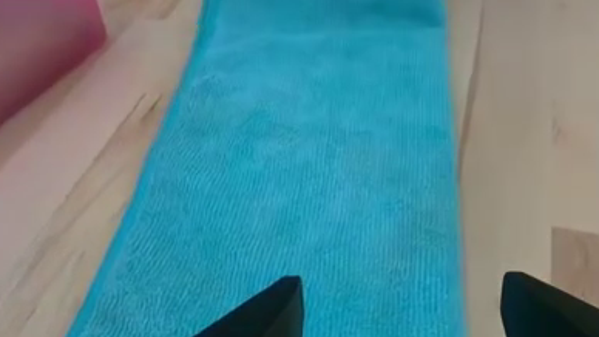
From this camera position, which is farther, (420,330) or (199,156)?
(199,156)

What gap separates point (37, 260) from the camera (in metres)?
0.222

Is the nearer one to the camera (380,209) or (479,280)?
(479,280)

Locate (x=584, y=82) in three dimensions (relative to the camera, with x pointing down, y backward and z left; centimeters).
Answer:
(-4.6, -25.6, -15.3)

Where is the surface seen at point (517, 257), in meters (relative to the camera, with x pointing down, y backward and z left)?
(0.036, -0.191, -0.088)

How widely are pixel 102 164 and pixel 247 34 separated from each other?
0.120 meters

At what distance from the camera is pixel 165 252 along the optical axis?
0.214m

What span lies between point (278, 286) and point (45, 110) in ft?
0.795

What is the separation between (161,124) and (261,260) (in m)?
0.105

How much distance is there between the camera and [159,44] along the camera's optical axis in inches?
12.79

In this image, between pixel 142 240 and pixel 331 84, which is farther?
pixel 331 84

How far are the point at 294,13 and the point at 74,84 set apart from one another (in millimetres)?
134

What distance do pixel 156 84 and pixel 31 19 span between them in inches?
2.67

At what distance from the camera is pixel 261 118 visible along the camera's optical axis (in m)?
0.265

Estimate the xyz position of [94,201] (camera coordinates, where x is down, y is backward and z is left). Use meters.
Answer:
(0.016, -0.241, 0.094)

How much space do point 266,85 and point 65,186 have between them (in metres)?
0.112

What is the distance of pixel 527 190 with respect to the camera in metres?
0.213

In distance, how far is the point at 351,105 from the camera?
0.263 meters

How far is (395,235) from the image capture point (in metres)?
0.205

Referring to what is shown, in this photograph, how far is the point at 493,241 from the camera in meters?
0.198

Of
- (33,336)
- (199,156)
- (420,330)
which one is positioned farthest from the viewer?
(199,156)

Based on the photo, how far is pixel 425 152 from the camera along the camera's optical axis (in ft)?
0.769

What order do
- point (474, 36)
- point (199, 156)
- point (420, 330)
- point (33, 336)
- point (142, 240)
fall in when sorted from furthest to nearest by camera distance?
point (474, 36), point (199, 156), point (142, 240), point (33, 336), point (420, 330)
